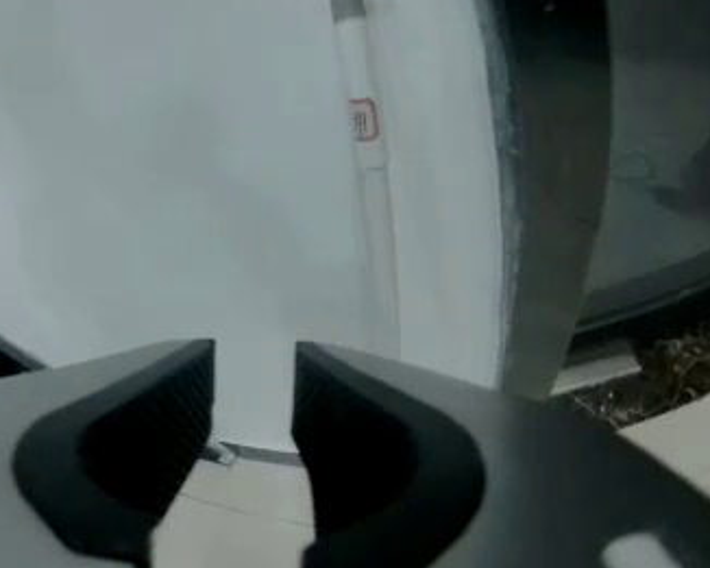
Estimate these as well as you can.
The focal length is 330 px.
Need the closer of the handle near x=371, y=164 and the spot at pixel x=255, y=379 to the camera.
The handle near x=371, y=164.
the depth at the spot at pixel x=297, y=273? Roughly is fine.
363 millimetres.
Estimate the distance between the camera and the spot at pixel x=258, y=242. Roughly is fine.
333 millimetres.
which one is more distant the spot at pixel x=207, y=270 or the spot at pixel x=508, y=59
The spot at pixel x=207, y=270.
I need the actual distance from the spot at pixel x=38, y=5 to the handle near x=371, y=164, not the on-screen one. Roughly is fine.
347 millimetres.
